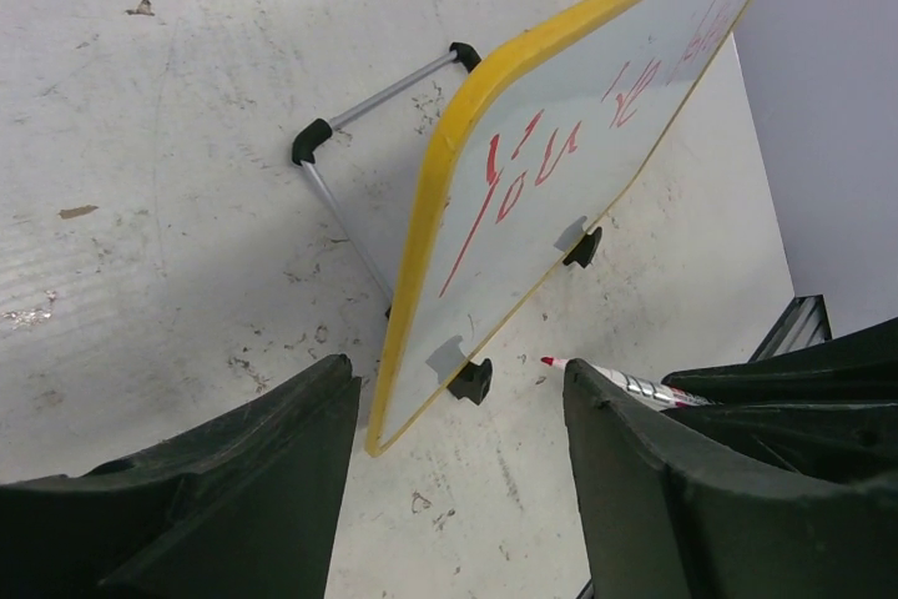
Relative to the gripper, the whiteboard @ (560,111) is on the right.
With the gripper as reference, the marker @ (681,398) sits to the right.
The gripper's remaining advance to be level with the marker @ (681,398) is 50 mm.
